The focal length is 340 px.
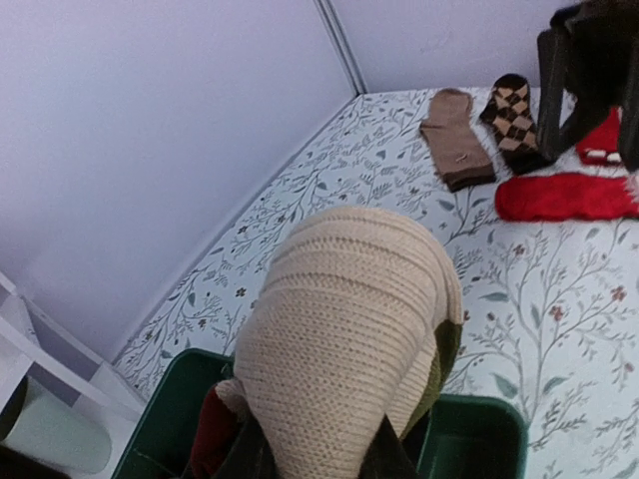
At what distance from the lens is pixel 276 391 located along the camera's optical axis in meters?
0.07

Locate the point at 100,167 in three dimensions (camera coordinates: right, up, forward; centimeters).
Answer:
(-32.8, 10.3, 43.9)

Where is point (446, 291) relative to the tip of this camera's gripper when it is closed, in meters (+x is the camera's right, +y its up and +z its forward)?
(0.041, 0.034, 0.009)

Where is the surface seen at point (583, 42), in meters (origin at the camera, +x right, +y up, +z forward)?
(0.161, 0.116, 0.138)

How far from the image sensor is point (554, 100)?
0.14m

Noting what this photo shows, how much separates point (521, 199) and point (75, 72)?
2.096 ft

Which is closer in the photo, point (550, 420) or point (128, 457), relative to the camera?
point (550, 420)

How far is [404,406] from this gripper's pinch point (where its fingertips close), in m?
0.03

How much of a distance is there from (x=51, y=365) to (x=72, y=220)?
0.946 ft

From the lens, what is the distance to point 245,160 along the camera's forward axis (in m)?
0.65

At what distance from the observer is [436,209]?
1.409ft

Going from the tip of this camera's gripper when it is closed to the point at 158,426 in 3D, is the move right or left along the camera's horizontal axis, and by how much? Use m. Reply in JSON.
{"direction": "left", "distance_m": 0.151}

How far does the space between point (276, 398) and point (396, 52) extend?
2.845ft

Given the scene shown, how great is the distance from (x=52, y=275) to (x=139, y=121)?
0.908 feet

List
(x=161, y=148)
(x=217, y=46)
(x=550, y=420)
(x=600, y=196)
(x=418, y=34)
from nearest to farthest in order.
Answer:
(x=550, y=420), (x=600, y=196), (x=161, y=148), (x=217, y=46), (x=418, y=34)

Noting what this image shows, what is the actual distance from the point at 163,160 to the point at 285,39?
15.44 inches

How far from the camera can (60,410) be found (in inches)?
10.03

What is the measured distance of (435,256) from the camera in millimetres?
92

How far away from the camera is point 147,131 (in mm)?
489

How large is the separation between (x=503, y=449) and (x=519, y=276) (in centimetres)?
18.3

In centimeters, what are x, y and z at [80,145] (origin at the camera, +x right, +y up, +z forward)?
(-34.9, 13.3, 40.9)

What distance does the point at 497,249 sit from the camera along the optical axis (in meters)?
0.34

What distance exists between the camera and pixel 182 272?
22.47 inches

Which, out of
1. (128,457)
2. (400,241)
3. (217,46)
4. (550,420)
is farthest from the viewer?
(217,46)

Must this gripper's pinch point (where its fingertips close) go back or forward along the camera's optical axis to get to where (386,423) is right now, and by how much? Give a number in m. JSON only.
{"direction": "back", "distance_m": 0.021}

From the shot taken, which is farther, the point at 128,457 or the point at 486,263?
the point at 486,263

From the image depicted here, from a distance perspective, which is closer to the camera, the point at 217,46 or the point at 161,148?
the point at 161,148
